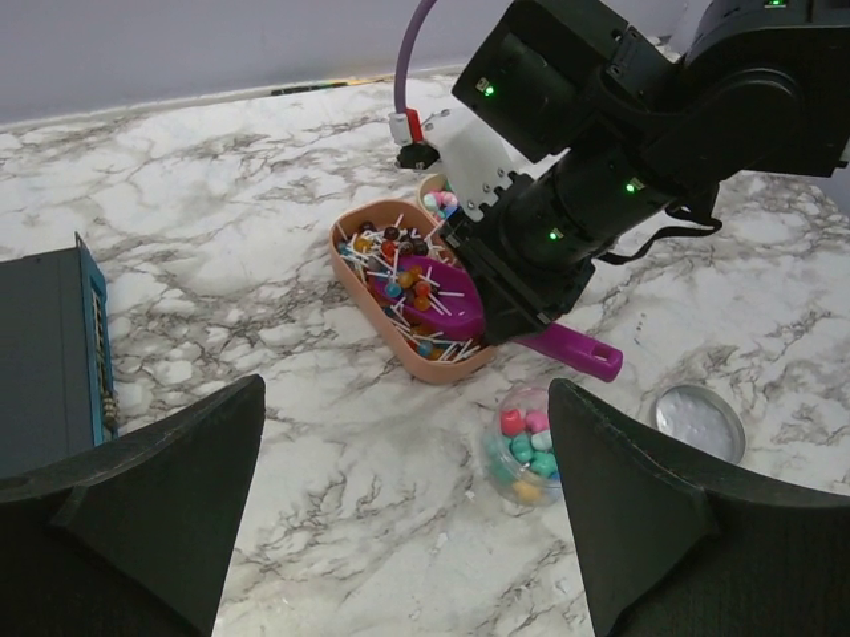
If the end effector travels 4 in straight along where it's pointed, does it stop short of the scoop at 562,344?
Yes
Need to know: does aligning with the scoop at 562,344 require a leftward move of the jaws?
No
Is the beige tray at 381,212 sitting left or right of the fingertips? Answer in a sentence.
From the hand's current position, the beige tray at 381,212 is to the left.
What is the forward (approach-axis) distance from the jaw tips to the beige tray at 381,212? Answer in a sentence.
The along-axis distance from the fingertips to the beige tray at 381,212 works out to 13.3 in.
